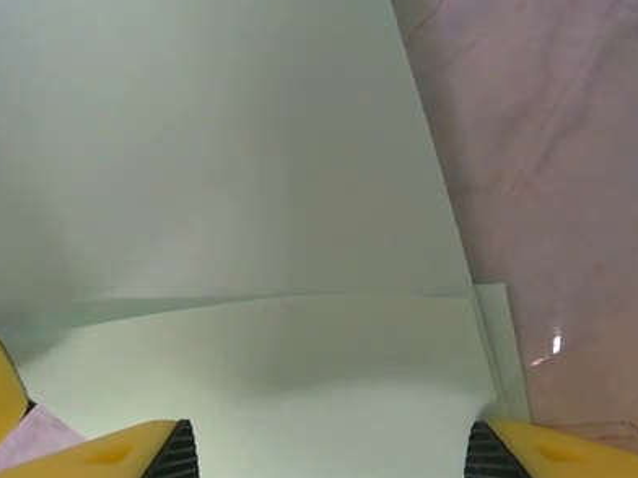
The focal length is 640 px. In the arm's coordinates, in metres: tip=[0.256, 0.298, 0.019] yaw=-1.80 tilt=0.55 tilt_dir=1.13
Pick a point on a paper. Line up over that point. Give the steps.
Paper: at (334, 407)
Spot straight below the gripper: (363, 417)
Gap right in the image ~ -0.005 m
Gap up in the image ~ 0.000 m
Image right, in the arm's axes = (cos(yaw), sin(yaw)) = (cos(-1.80), sin(-1.80)) = (-0.227, -0.974)
Image up, in the arm's axes = (-sin(yaw), cos(yaw)) = (0.974, -0.227)
Move = gap right * image right + gap up * image up = -0.005 * (-0.227, -0.974) + 0.000 * (0.974, -0.227) = (0.001, 0.005) m
New position = tip + move = (0.256, 0.298) + (0.001, 0.005) = (0.257, 0.303) m
Distance to move = sqrt(0.001**2 + 0.005**2) = 0.005 m
Lined up to begin with (within 0.02 m)? 0.005 < 0.02, so yes
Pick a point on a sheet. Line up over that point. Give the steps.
Sheet: at (166, 101)
Spot straight below the gripper: (363, 417)
Gap right in the image ~ -0.035 m
Gap up in the image ~ 0.047 m
Image right, in the arm's axes = (cos(yaw), sin(yaw)) = (cos(-1.80), sin(-1.80)) = (-0.227, -0.974)
Image up, in the arm's axes = (-sin(yaw), cos(yaw)) = (0.974, -0.227)
Move = gap right * image right + gap up * image up = -0.035 * (-0.227, -0.974) + 0.047 * (0.974, -0.227) = (0.054, 0.023) m
New position = tip + move = (0.256, 0.298) + (0.054, 0.023) = (0.310, 0.321) m
Distance to move = sqrt(0.054**2 + 0.023**2) = 0.059 m
Lined up to begin with (within 0.02 m)? 0.059 >= 0.02, so no
